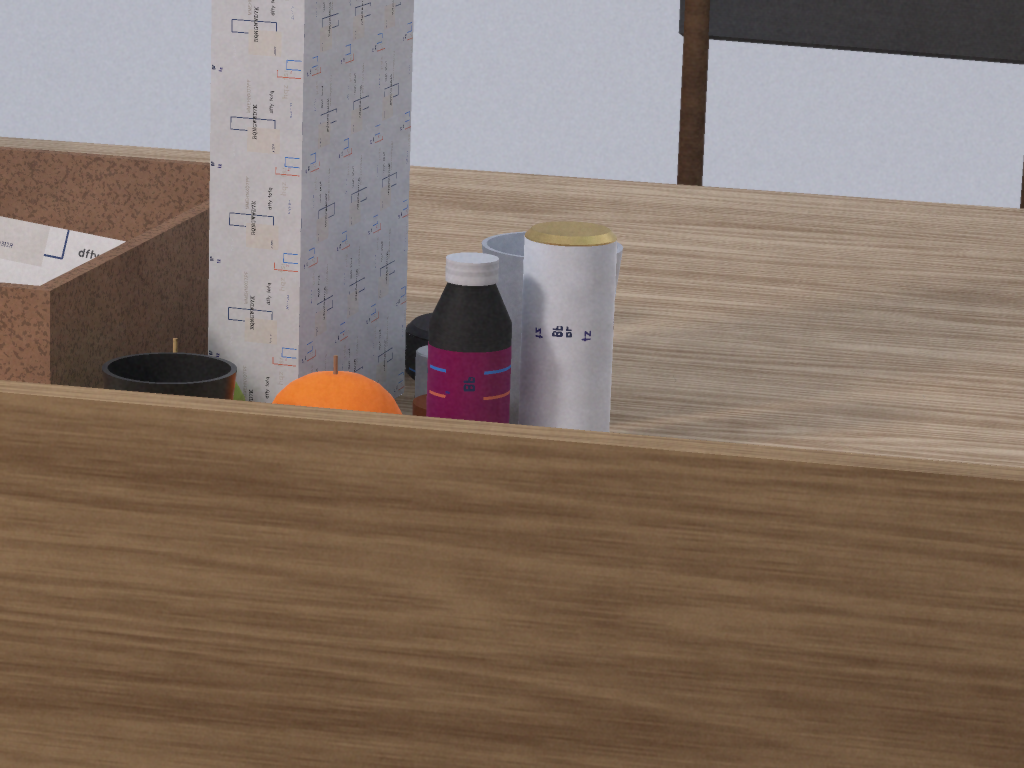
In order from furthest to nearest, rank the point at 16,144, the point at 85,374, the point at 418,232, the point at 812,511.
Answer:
the point at 16,144 > the point at 418,232 > the point at 85,374 > the point at 812,511

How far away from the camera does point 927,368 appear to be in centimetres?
212.8

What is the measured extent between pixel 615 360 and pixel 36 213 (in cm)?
39.3

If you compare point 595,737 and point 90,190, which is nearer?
point 595,737

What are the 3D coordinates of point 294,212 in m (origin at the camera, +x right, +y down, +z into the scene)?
(-0.121, -0.096, 1.806)

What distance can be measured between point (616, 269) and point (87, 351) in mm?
338

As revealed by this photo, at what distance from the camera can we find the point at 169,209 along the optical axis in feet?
6.916

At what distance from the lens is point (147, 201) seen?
211.1cm

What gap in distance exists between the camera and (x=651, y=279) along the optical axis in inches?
93.45

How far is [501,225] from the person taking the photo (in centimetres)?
255.5

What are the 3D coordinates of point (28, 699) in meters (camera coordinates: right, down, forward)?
(-0.208, 0.136, 1.394)

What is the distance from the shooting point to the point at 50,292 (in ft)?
5.630

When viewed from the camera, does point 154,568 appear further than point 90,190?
No

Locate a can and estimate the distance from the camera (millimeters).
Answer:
[567,326], 1841 millimeters

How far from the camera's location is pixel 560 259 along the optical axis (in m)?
1.833

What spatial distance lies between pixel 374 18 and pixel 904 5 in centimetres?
162.8

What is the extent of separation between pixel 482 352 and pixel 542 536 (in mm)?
496

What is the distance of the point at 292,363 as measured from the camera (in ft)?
5.993
